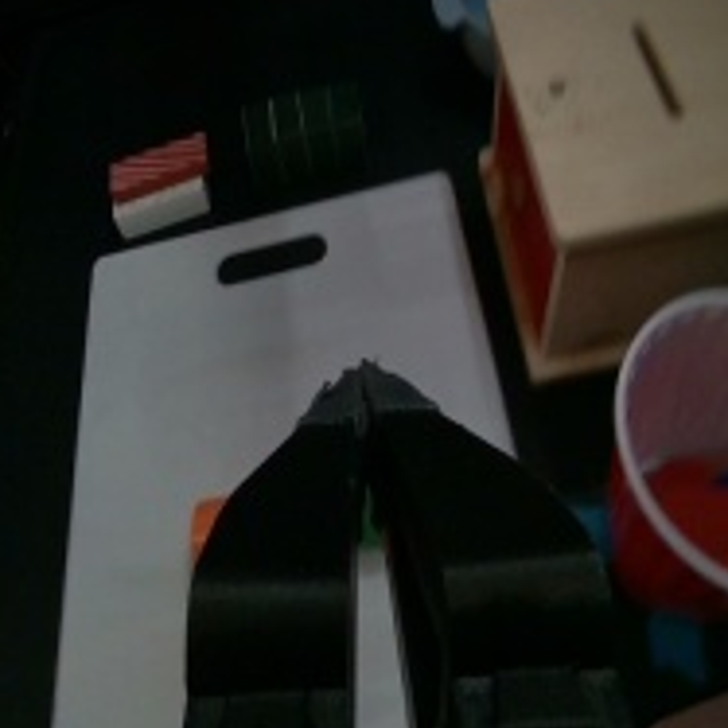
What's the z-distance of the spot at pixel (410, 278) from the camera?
about 42.1cm
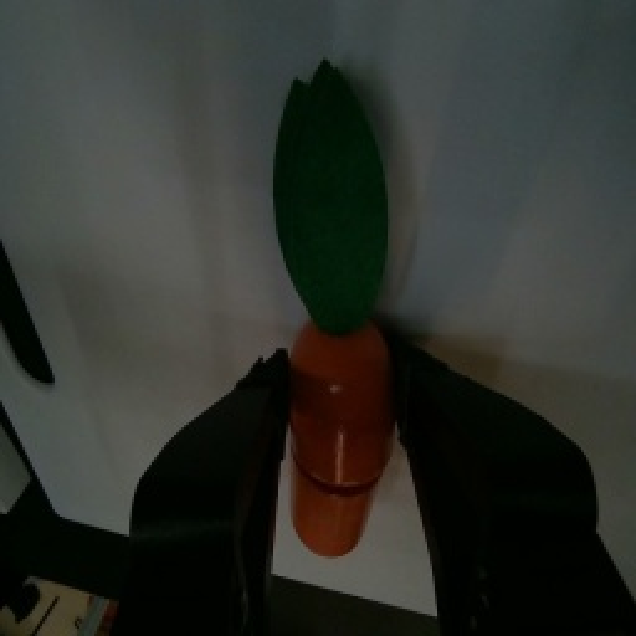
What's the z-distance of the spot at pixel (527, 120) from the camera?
about 10.4cm
